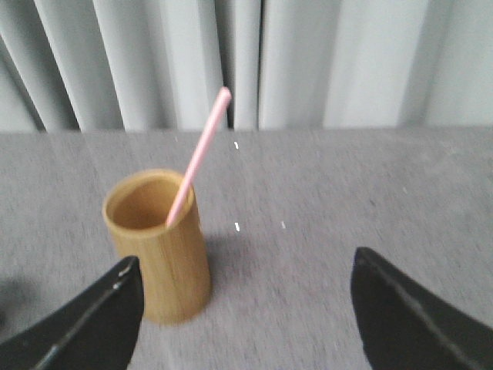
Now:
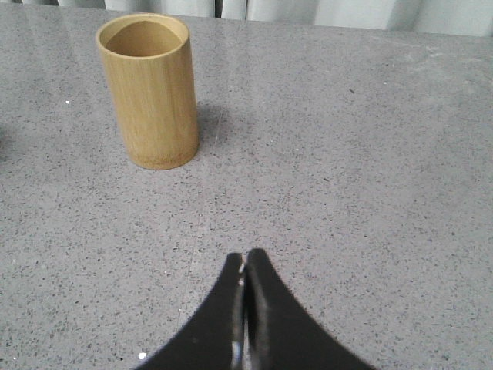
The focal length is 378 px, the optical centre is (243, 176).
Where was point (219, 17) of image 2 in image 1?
[232, 126]
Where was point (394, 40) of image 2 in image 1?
[407, 138]
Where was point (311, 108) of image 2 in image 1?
[333, 227]
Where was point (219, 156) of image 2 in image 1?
[245, 296]
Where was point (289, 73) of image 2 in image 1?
[306, 187]
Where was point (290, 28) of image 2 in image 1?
[302, 134]
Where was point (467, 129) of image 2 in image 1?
out of view
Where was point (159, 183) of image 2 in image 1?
[185, 339]
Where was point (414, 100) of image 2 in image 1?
[439, 209]
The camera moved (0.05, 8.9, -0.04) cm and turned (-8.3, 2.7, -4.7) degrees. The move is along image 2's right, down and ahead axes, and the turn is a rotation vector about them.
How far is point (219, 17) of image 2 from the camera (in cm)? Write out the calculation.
Same point in image 1: (232, 126)
Lens distortion: small
Without the rotation = (232, 126) rotated by (8.3, -2.7, 4.7) degrees = (220, 67)
Parallax in y = 67 - 17 = 50 px
Pixels from centre = 67 - 176 = -109 px
Depth = (focal length × move down - pixels from centre × move ahead) / parallax = (378 × 8.9 - (-109) × (-0.04)) / 50 = (3364.2 - 4.36) / 50 = 3359.84 / 50 = 67.2 cm
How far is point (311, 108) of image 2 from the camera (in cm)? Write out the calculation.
Same point in image 1: (333, 227)
Lens distortion: small
Without the rotation = (333, 227) rotated by (8.3, -2.7, 4.7) degrees = (311, 178)
Parallax in y = 178 - 108 = 70 px
Pixels from centre = 178 - 176 = 2 px
Depth = (focal length × move down - pixels from centre × move ahead) / parallax = (378 × 8.9 - 2 × (-0.04)) / 70 = (3364.2 - (-0.08)) / 70 = 3364.28 / 70 = 48.1 cm
